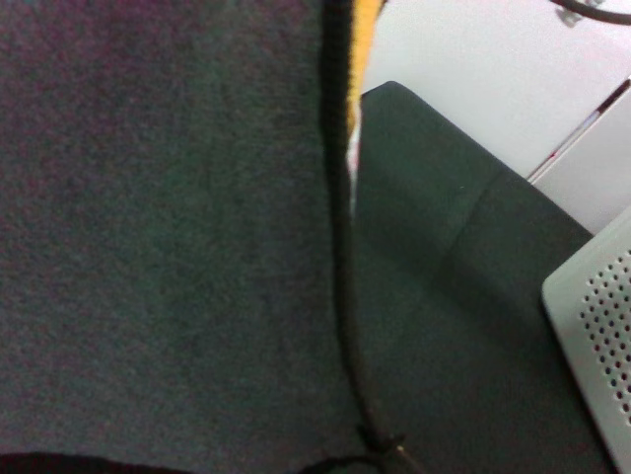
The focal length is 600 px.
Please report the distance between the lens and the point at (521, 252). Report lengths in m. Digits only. 0.559
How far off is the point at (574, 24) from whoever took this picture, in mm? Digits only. 576
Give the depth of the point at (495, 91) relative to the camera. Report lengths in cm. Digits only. 64.6
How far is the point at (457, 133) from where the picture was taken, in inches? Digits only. 25.5
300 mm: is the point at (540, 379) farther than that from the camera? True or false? True
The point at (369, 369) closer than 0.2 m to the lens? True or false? False
